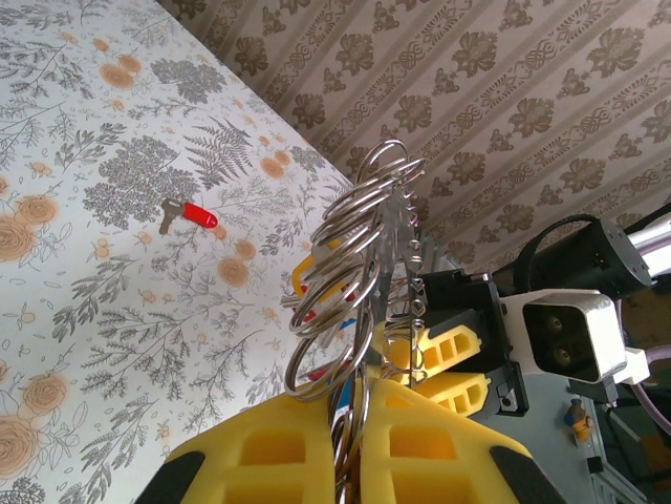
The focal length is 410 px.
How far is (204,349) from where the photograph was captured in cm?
42.0

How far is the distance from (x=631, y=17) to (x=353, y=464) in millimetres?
734

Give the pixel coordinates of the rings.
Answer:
(362,263)

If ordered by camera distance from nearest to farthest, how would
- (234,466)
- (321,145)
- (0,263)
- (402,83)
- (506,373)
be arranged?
(234,466) < (506,373) < (0,263) < (402,83) < (321,145)

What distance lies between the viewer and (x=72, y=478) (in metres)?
0.301

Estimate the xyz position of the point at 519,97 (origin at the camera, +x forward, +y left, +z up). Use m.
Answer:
(0.660, -0.294, 0.253)

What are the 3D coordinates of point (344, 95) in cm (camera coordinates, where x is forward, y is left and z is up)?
(73.5, -1.0, 28.4)

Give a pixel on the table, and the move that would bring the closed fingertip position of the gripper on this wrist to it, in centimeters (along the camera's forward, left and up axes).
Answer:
[191, 214], offset (39.5, 17.9, 8.0)

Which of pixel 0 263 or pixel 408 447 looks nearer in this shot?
pixel 408 447

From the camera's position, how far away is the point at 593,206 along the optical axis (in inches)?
28.71

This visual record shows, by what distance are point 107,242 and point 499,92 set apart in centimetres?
61.1

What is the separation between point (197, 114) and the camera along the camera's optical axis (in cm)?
59.5

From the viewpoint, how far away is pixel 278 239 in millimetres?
570

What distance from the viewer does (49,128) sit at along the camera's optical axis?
0.434m

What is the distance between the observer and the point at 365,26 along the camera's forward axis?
66.0 cm

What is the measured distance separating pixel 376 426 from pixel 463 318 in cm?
18.4

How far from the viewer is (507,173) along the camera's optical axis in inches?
29.04

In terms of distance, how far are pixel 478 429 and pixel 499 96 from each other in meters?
0.705

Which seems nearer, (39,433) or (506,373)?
(506,373)
